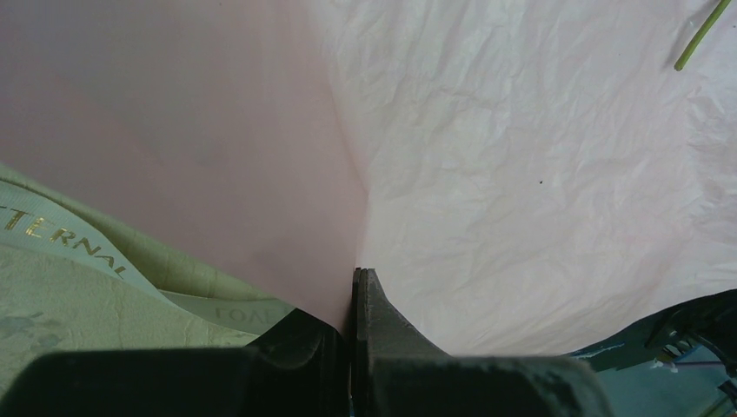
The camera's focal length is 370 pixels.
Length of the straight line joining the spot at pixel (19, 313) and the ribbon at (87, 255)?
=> Approx. 4.9 centimetres.
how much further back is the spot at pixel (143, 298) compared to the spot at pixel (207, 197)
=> Approx. 2.9 centimetres.
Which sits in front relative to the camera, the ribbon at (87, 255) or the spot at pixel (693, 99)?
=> The ribbon at (87, 255).
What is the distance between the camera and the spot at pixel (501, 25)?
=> Approx. 16.5 centimetres.
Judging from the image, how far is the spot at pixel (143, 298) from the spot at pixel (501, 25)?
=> Approx. 22.2 centimetres.
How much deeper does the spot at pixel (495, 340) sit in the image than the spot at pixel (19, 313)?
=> Approx. 11.9 centimetres.
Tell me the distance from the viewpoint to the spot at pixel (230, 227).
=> Approx. 17.8 centimetres.
